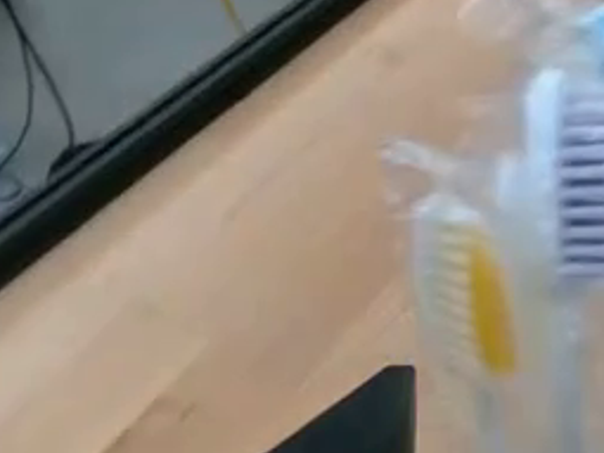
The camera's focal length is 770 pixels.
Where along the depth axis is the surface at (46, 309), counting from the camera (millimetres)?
It's 371 mm away.
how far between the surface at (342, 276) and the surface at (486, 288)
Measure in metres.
Best guess: 0.24 m.
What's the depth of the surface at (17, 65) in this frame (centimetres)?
Somewhere near 240 cm.
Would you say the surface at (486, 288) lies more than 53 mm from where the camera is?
Yes.
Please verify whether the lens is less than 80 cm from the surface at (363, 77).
Yes.
